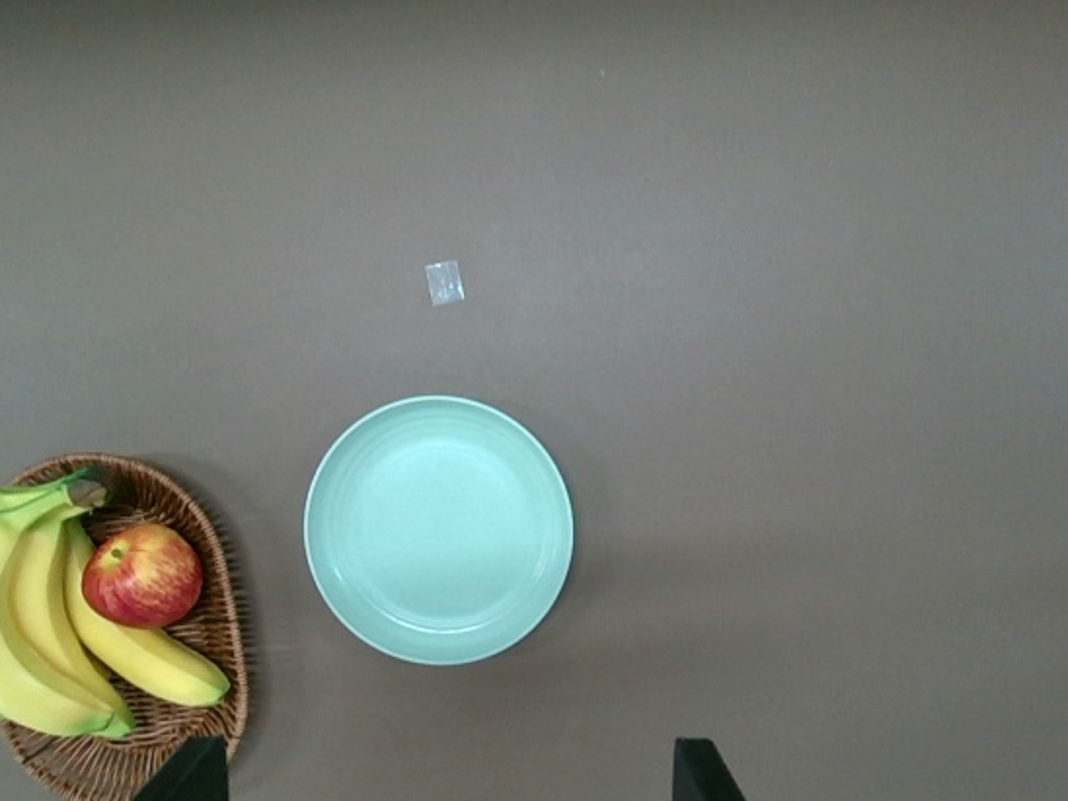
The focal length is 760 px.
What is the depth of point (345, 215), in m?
0.557
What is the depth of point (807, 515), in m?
0.552
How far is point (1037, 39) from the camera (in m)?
0.512
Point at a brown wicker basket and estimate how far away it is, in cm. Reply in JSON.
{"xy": [98, 772], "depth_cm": 58.4}
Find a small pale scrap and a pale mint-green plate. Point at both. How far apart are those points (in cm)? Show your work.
Small pale scrap: pixel (445, 273), depth ≈ 55.6 cm
Pale mint-green plate: pixel (437, 509), depth ≈ 56.7 cm
Difference in the image plane ≈ 17.4 cm
Depth difference = 56.7 - 55.6 = 1.1 cm
Total distance = √(difference in the image plane² + depth difference²) = √(17.4² + 1.1²) = 17.4 cm
